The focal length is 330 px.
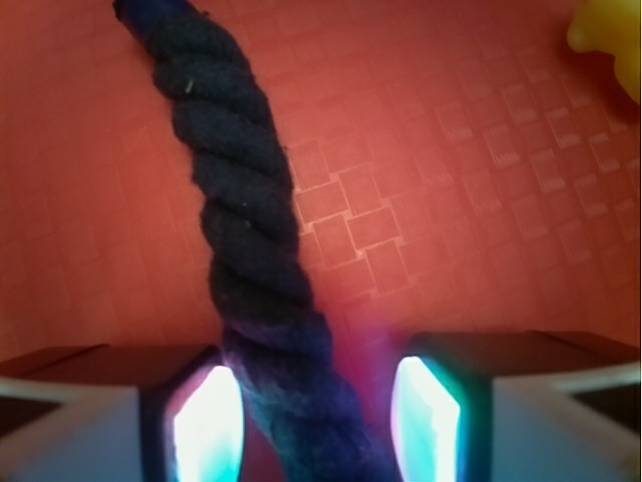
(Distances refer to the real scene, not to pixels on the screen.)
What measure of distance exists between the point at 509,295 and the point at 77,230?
0.289ft

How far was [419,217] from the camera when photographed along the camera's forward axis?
0.217 feet

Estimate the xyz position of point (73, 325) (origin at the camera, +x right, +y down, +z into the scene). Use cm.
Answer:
(-4.6, 1.6, 6.3)

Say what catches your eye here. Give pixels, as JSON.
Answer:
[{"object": "rope", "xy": [251, 241]}]

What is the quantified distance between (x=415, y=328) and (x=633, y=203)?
0.060 meters

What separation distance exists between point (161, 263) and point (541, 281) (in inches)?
3.05

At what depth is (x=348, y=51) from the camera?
0.067 m

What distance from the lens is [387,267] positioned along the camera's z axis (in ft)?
0.215

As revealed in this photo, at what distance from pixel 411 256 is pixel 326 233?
18 mm

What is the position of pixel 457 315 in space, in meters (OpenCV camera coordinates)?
(0.031, 0.014, 0.065)

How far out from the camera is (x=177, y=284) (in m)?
0.064

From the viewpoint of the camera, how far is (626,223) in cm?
6.8

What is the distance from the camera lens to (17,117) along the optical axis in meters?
0.064

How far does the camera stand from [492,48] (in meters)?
0.069

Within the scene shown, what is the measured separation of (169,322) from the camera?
0.064 meters
